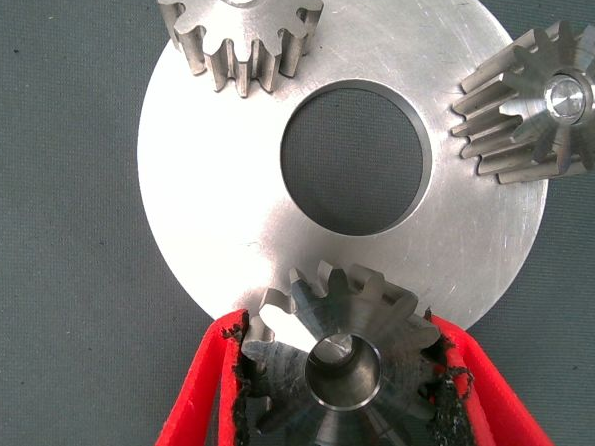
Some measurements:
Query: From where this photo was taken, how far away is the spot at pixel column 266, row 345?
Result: 0.078 metres
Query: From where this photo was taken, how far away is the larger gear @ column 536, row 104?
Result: 0.108 metres
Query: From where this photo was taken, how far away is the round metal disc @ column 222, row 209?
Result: 0.124 metres
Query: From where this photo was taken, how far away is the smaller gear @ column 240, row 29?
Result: 0.101 metres
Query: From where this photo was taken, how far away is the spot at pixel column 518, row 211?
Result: 0.135 metres
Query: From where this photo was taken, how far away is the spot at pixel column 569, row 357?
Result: 0.147 metres
